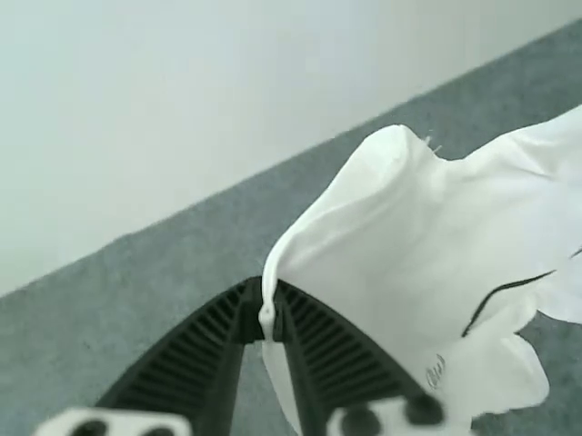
Query: From this vantage point, how far off is the spot at pixel x=133, y=135? Roughly is fine.
Result: 45 cm.
Query: Compare the spot at pixel x=47, y=268 with the spot at pixel x=540, y=359: which one is closer to the camera?
Result: The spot at pixel x=540, y=359.
Query: Report the depth value at the spot at pixel x=24, y=139. Roughly is fine.
Result: 41 cm.
Query: How far into the scene is the spot at pixel x=188, y=49, counting from the camera? Roughly is fine.
Result: 41 cm.
Query: Depth of the spot at pixel x=135, y=90 from the viewer? Roughly is fine.
Result: 41 cm.
Query: Depth of the spot at pixel x=565, y=344 from the viewer? Roughly is fine.
Result: 35 cm.
